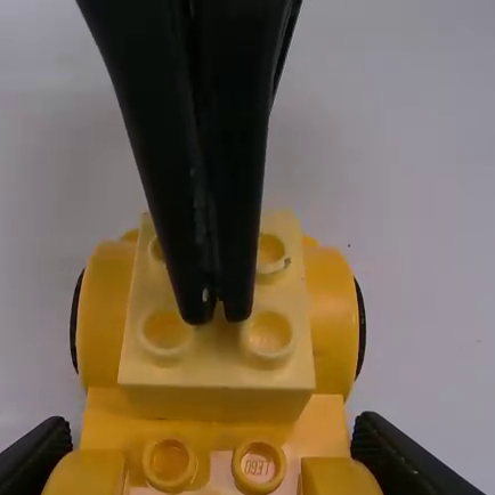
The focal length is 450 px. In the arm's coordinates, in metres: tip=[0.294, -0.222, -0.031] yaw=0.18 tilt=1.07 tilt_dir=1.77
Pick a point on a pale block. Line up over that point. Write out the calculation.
Pale block: at (219, 370)
Where the gripper would land: (212, 439)
Offset right in the picture ≈ 0.003 m
Offset up in the picture ≈ 0.003 m
Picture right, in the arm's axes = (cos(yaw), sin(yaw)) = (cos(0.18), sin(0.18)) = (0.984, 0.179)
Picture up, in the arm's axes = (-sin(yaw), cos(yaw)) = (-0.179, 0.984)
Move = offset right · picture right + offset up · picture up = 0.003 · (0.984, 0.179) + 0.003 · (-0.179, 0.984) = (0.002, 0.003) m
Goal = tip + move = (0.294, -0.222) + (0.002, 0.003) = (0.296, -0.219) m
Distance to move = √(0.002² + 0.003²) = 0.004 m
Lined up before moving (within 0.02 m)? 0.004 < 0.02, so yes
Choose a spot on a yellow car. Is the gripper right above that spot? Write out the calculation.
Yellow car: at (106, 314)
Where the gripper would land: (212, 439)
Offset right in the picture ≈ -0.020 m
Offset up in the picture ≈ 0.018 m
Picture right, in the arm's axes = (cos(yaw), sin(yaw)) = (cos(0.18), sin(0.18)) = (0.984, 0.179)
Picture up, in the arm's axes = (-sin(yaw), cos(yaw)) = (-0.179, 0.984)
Move = offset right · picture right + offset up · picture up = -0.020 · (0.984, 0.179) + 0.018 · (-0.179, 0.984) = (-0.023, 0.014) m
Goal = tip + move = (0.294, -0.222) + (-0.023, 0.014) = (0.271, -0.208) m
Distance to move = √((-0.023)² + 0.014²) = 0.027 m
Lined up (within 0.02 m)? 0.027 ≥ 0.02, so no
